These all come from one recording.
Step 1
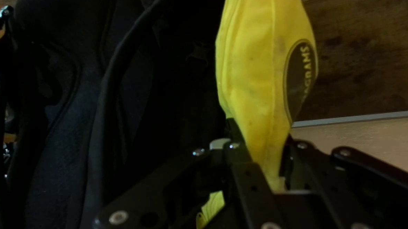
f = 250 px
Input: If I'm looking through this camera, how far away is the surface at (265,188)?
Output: The camera is 8.8 centimetres from the surface at (265,188).
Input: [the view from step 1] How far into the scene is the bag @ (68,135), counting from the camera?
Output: 30.8 centimetres from the camera.
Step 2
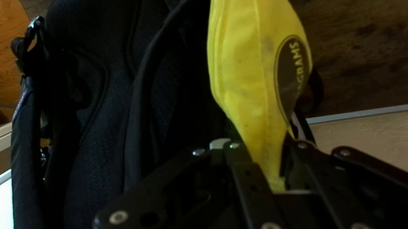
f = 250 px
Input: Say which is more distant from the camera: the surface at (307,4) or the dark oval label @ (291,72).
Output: The more distant is the surface at (307,4).
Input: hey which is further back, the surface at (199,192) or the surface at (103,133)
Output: I think the surface at (103,133).
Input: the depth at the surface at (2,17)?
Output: About 193.2 centimetres from the camera.
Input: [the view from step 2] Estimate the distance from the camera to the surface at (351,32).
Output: Around 33.8 centimetres.
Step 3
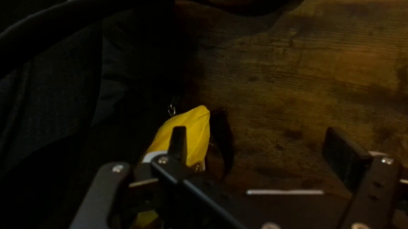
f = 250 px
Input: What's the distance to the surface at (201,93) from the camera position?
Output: The camera is 33.6 centimetres from the surface at (201,93).
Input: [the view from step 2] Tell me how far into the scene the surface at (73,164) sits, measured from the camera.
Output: Close to 30.9 centimetres.
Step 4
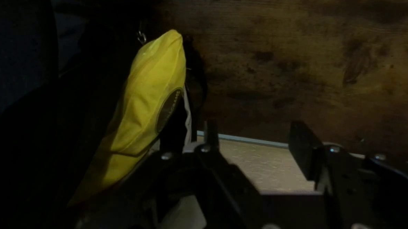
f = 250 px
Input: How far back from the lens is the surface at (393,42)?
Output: The camera is 27.1 centimetres from the surface at (393,42).
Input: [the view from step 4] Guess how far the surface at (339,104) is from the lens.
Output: Its depth is about 31.0 centimetres.
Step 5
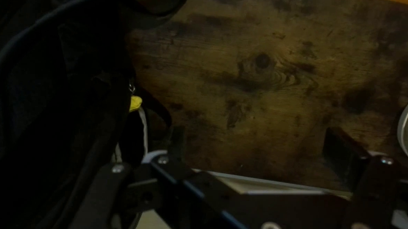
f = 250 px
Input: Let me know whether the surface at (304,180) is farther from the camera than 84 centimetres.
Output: Nope
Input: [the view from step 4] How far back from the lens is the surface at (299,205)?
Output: It's 8.8 centimetres away.
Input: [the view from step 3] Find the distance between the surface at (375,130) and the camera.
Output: Approximately 28.5 centimetres.
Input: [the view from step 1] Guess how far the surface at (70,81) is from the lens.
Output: I'd estimate 36.2 centimetres.
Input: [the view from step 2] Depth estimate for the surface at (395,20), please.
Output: About 31.6 centimetres from the camera.
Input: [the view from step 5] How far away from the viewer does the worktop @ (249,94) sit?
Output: Maybe 44.9 centimetres.
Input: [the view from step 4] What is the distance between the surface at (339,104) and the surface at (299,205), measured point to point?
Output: About 26.1 centimetres, straight-line.
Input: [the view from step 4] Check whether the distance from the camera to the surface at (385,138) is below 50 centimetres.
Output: Yep
